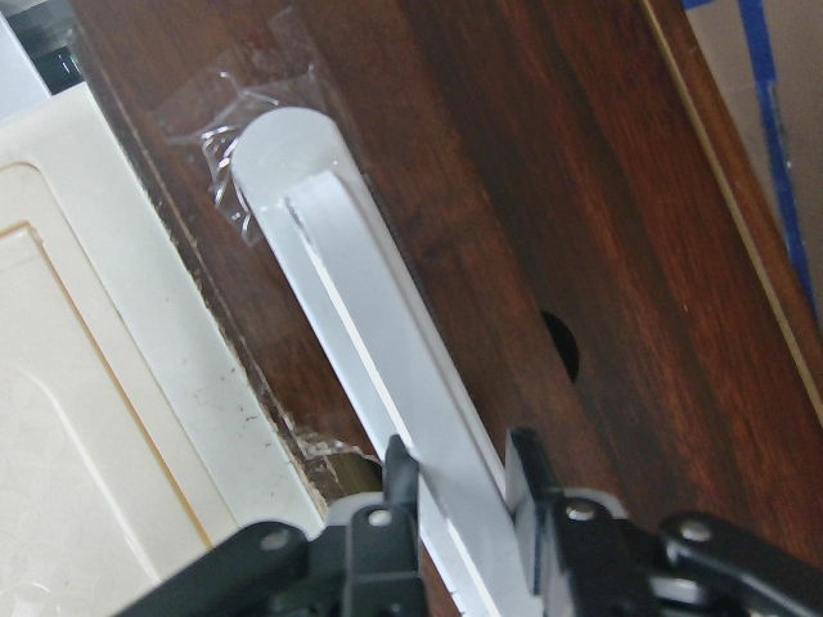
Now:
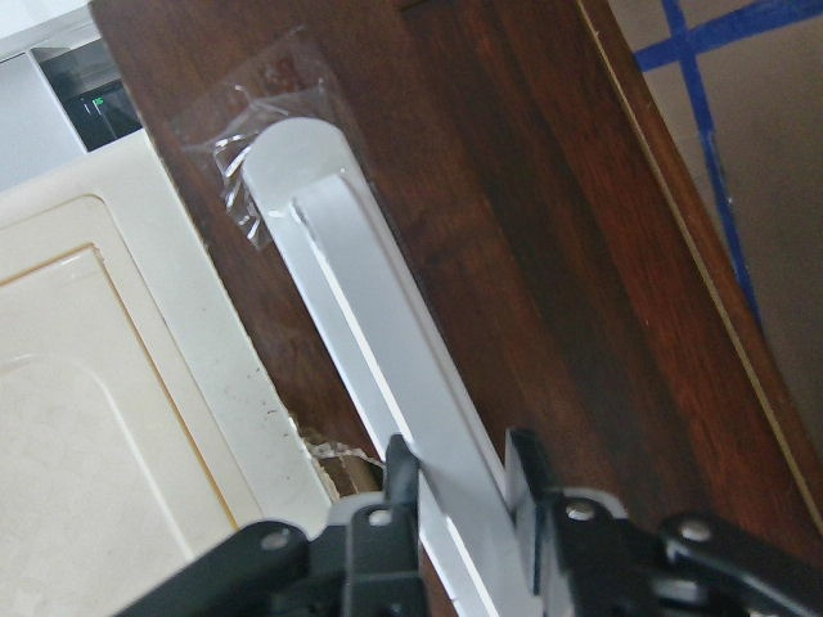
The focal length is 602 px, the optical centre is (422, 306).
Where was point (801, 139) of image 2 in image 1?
out of view
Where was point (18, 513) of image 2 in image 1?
out of view
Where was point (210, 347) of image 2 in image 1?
[175, 345]
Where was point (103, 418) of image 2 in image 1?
[51, 430]
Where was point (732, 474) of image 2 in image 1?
[776, 478]
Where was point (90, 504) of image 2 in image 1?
[41, 529]
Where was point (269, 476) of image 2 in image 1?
[250, 492]
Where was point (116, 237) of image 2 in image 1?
[56, 214]
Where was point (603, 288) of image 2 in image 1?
[636, 269]
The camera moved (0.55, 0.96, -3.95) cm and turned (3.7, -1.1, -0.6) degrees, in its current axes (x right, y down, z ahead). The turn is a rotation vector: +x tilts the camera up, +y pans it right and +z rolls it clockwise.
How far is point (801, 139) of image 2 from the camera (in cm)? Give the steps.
Same point in image 1: out of view, so can't triangulate
Depth ≈ 21.1 cm
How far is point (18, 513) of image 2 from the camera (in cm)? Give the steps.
Same point in image 1: out of view, so can't triangulate
Depth ≈ 24.6 cm
